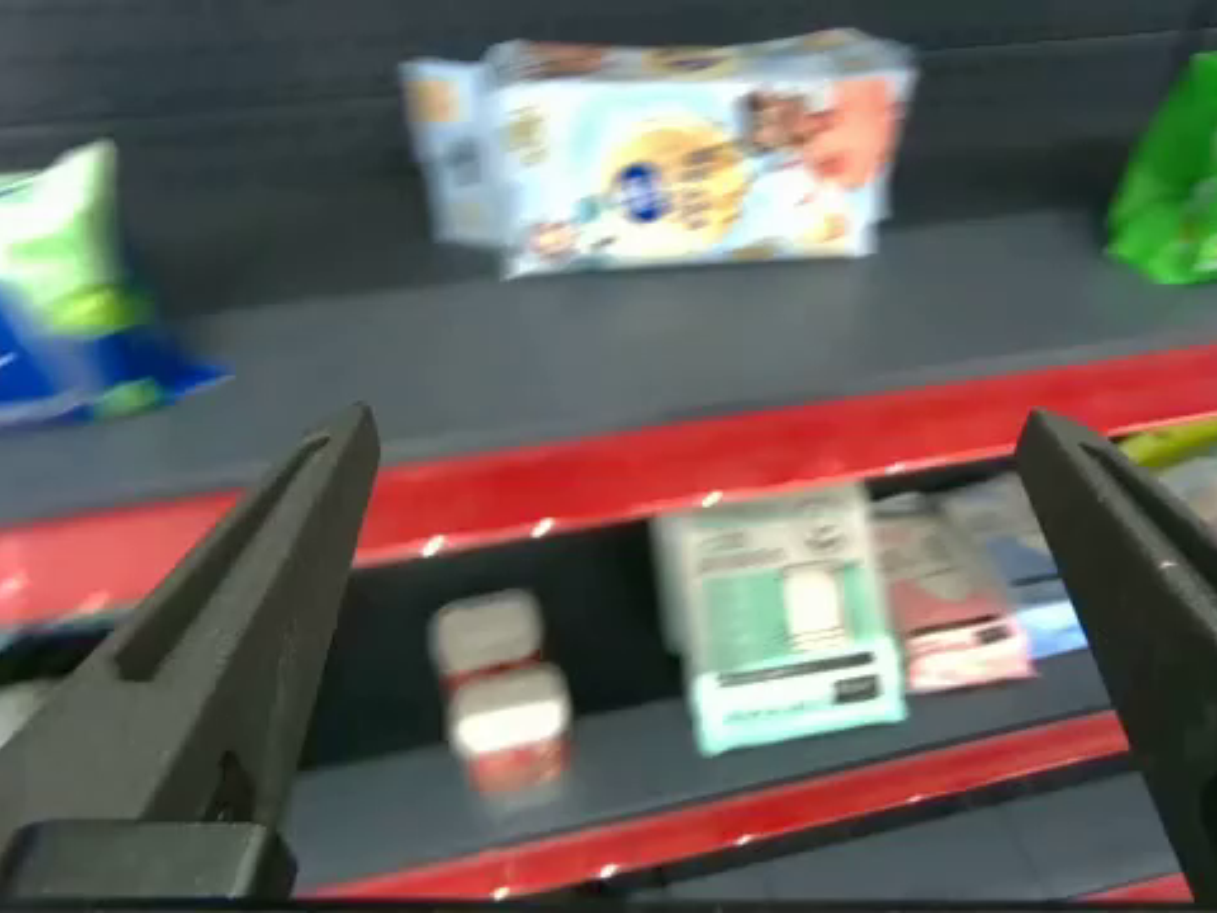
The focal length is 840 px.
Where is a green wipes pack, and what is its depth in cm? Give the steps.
Location: (779, 630)
Edges: (672, 638), (882, 599)
Size in the image = sqrt((882 - 672)^2 + (638 - 599)^2) = 214 px
Real size: about 18.4 cm
Distance = focal length * real size / size in the image = 840 * 18.4 / 214 = 72.2 cm
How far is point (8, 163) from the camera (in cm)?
52.7
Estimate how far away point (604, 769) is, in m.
0.70
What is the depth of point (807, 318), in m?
0.43
